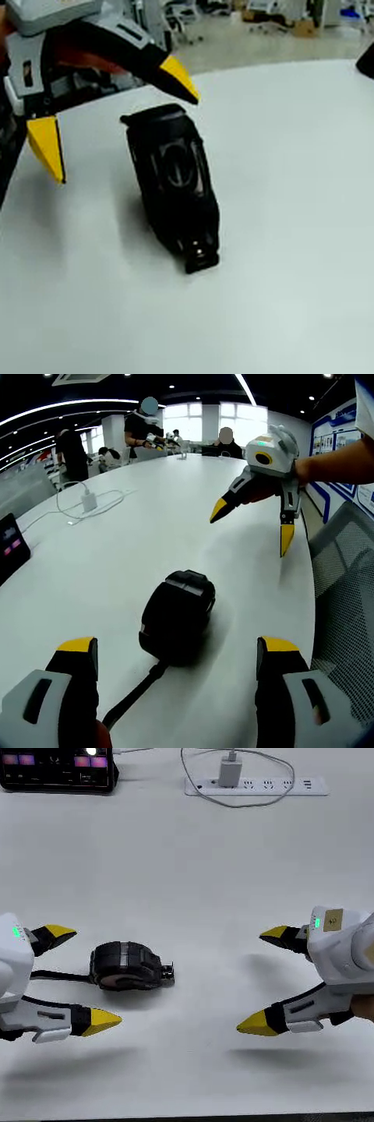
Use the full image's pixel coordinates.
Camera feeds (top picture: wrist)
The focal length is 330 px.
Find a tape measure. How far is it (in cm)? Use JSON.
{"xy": [173, 184], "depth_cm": 19.6}
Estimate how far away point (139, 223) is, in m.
0.253
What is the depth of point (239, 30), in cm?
375.3
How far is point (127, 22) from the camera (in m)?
0.235
